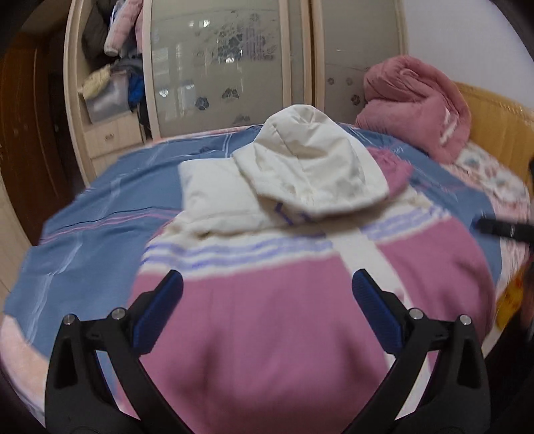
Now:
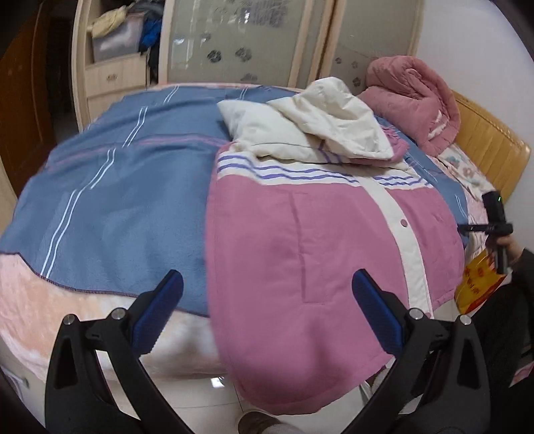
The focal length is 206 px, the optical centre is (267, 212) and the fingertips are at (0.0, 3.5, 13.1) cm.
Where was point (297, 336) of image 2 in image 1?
out of view
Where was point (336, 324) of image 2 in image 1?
out of view
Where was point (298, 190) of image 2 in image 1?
[226, 284]
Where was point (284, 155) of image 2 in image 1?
[227, 229]
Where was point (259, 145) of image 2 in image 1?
[196, 222]
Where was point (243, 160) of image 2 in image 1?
[168, 248]
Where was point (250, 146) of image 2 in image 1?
[186, 224]
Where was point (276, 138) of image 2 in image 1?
[217, 208]
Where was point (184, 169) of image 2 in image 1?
[128, 256]
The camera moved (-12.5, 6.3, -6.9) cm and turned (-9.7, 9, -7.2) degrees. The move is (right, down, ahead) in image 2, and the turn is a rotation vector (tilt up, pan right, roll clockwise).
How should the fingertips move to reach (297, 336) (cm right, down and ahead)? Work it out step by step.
In image 1: out of view, so can't triangulate
Depth by eye ~ 15.9 cm
Right of the camera ~ 2.7 cm
Down from the camera ~ 11.1 cm
Offset = (right, down, depth) - fingertips = (2.7, 11.1, 15.9) - (0.0, 3.5, 13.1) = (2.7, 7.6, 2.8) cm
Is that point where the fingertips would close? no
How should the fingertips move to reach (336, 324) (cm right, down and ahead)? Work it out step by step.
In image 1: out of view, so can't triangulate
Depth by eye ~ 17.4 cm
Right of the camera ~ 6.9 cm
Down from the camera ~ 11.2 cm
Offset = (right, down, depth) - fingertips = (6.9, 11.2, 17.4) - (0.0, 3.5, 13.1) = (6.9, 7.7, 4.3) cm
Is that point where the fingertips would close? no
